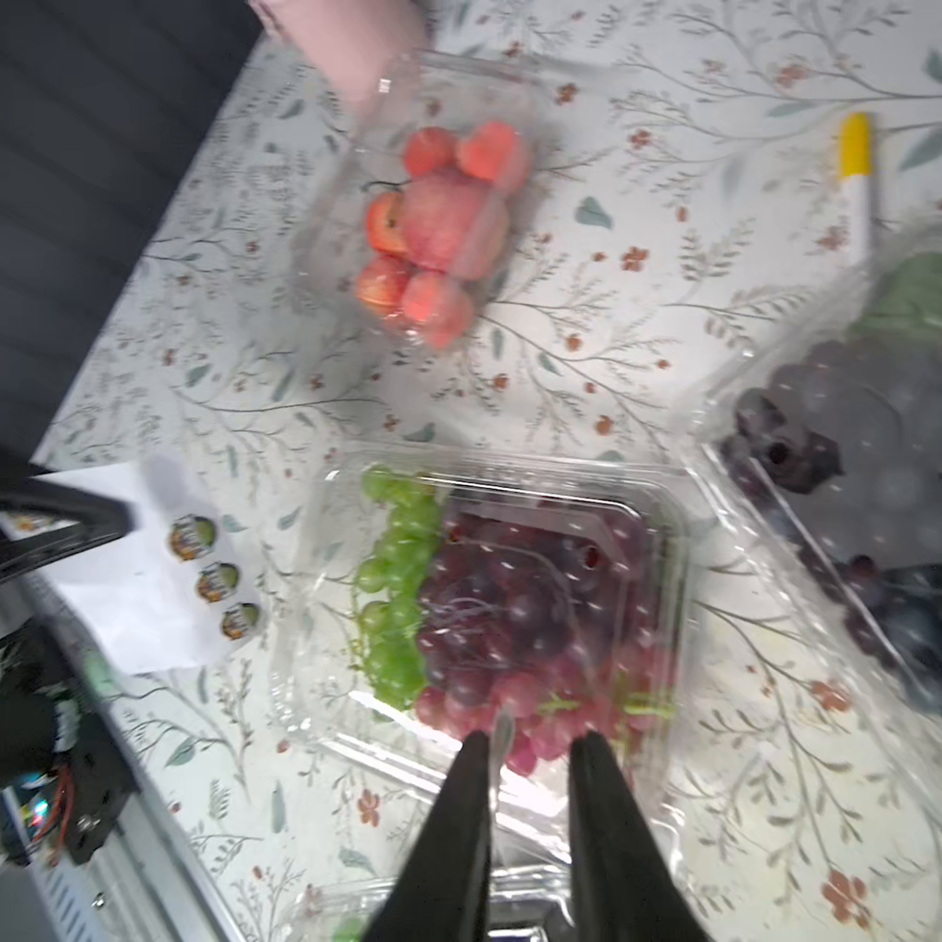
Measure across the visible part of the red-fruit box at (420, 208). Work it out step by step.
Physical size ≈ 22.0 cm
Opposite edges: (364, 317), (497, 63)
Size in the image = √((497 − 364)² + (317 − 63)²) = 287 px
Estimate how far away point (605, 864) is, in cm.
7.2
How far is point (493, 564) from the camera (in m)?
0.257
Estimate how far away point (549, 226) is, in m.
0.359
